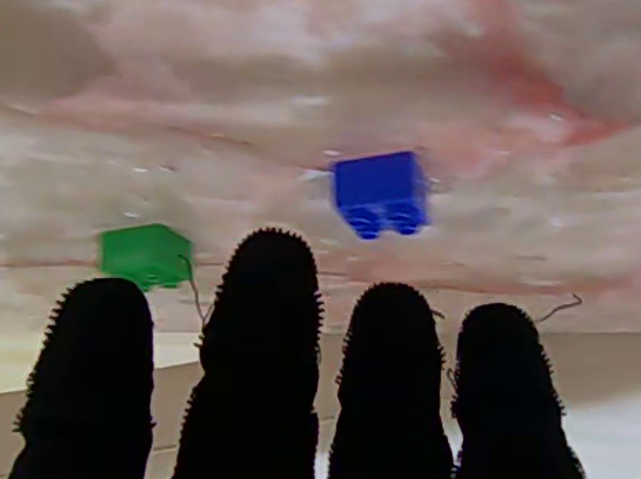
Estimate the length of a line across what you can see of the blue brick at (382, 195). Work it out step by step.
True size ≈ 3.6 cm
Edges: (332, 202), (427, 190)
Size in the image = √((427 - 332)² + (202 - 190)²) = 96 px
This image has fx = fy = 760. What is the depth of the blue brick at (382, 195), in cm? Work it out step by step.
Depth = focal length × true size / size in the image = 760 × 3.6 / 96 = 28.5 cm
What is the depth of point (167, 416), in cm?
54.2
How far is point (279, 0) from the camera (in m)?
0.193
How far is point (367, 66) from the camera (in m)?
0.225
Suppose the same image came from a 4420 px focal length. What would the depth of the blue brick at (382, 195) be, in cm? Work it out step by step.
Depth = focal length × true size / size in the image = 4420 × 3.6 / 96 = 165.8 cm
